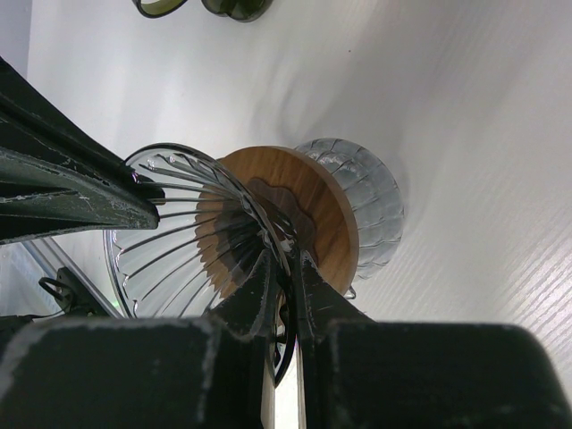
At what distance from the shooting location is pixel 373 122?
0.251 m

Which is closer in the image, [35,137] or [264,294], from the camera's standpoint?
[264,294]

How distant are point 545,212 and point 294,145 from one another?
0.585 feet

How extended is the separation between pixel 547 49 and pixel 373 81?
10.0 cm

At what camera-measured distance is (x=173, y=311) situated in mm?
176

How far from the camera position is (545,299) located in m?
0.214

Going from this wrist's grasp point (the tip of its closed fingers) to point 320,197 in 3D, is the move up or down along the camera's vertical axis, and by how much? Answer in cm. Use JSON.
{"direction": "up", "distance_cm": 2.6}

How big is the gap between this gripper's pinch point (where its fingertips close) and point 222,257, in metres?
0.050

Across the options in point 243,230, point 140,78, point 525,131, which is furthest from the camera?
point 140,78

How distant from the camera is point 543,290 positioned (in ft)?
0.699

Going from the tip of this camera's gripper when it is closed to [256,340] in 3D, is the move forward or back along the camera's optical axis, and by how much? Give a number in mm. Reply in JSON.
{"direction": "back", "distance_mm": 109}

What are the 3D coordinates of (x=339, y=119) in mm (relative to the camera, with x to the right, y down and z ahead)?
(37, -74, 264)

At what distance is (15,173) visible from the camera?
0.130 metres

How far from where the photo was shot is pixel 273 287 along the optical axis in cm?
9.9

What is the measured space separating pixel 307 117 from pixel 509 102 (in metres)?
0.138

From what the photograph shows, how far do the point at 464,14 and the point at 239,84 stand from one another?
0.585 ft

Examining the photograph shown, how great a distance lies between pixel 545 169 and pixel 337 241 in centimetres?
13.9

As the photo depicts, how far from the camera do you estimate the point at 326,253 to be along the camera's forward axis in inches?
6.65

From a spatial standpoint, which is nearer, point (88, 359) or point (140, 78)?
point (88, 359)

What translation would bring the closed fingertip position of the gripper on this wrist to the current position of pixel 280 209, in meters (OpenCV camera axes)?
(-0.004, -0.021, 0.027)

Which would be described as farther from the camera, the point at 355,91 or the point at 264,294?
the point at 355,91

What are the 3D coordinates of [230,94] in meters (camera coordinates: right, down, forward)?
(-0.054, -0.110, 0.312)

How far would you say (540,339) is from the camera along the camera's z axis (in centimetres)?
21.8

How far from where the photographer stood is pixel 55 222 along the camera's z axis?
0.501ft

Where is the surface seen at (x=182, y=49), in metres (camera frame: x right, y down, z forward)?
(-0.103, -0.160, 0.332)

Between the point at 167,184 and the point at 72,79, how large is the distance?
38.4 centimetres

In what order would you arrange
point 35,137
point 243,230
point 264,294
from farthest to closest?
point 243,230 > point 35,137 > point 264,294
